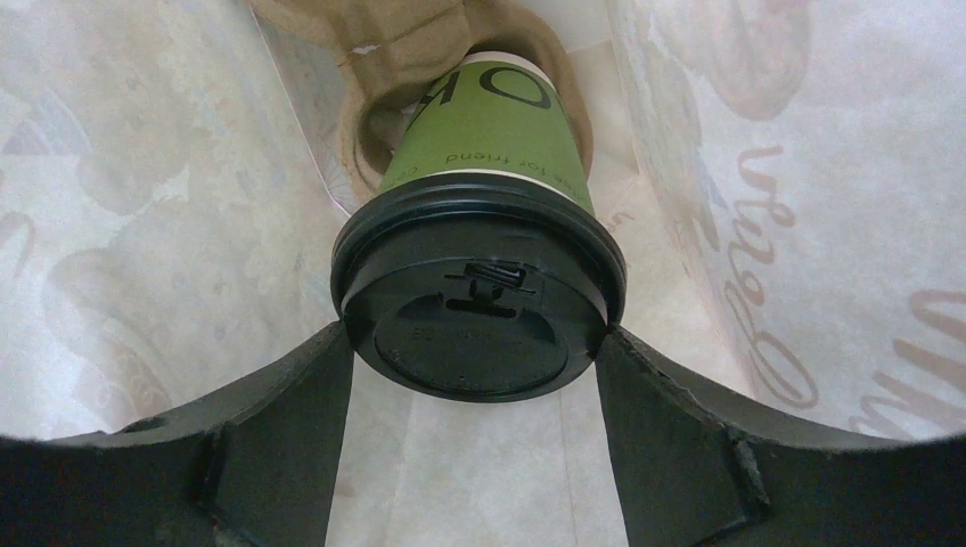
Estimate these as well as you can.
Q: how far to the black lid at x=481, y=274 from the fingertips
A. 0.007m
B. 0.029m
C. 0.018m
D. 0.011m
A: B
